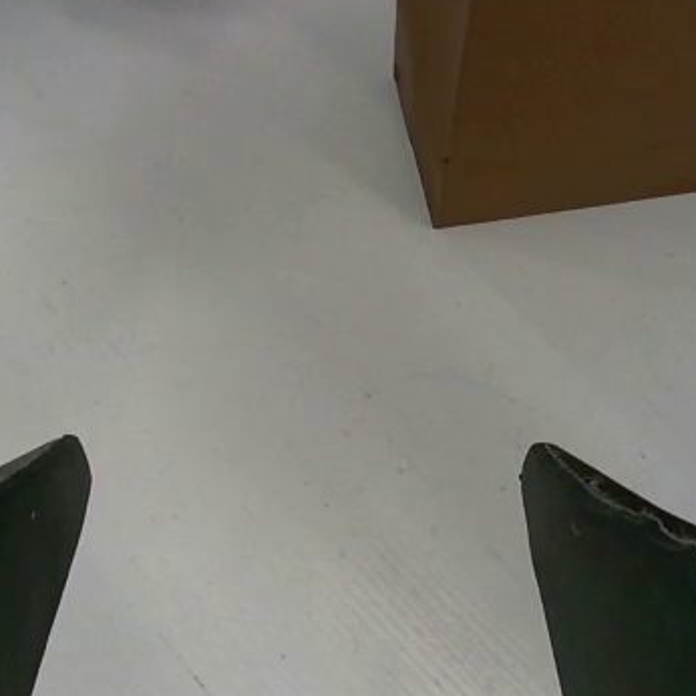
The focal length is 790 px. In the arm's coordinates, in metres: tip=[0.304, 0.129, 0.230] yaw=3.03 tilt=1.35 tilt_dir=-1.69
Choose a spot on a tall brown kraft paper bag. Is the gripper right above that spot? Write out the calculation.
Tall brown kraft paper bag: pixel (610, 41)
Where the gripper would land: (318, 631)
Gap right in the image ~ 0.117 m
Gap up in the image ~ 0.211 m
Image right, in the arm's axes = (cos(yaw), sin(yaw)) = (cos(3.03), sin(3.03)) = (-0.994, 0.111)
Image up, in the arm's axes = (-sin(yaw), cos(yaw)) = (-0.111, -0.994)
Move = gap right * image right + gap up * image up = 0.117 * (-0.994, 0.111) + 0.211 * (-0.111, -0.994) = (-0.140, -0.197) m
Goal = tip + move = (0.304, 0.129) + (-0.140, -0.197) = (0.164, -0.068) m
Length of the move = sqrt((-0.140)**2 + (-0.197)**2) = 0.242 m
Lined up (within 0.02 m)? 0.242 >= 0.02, so no
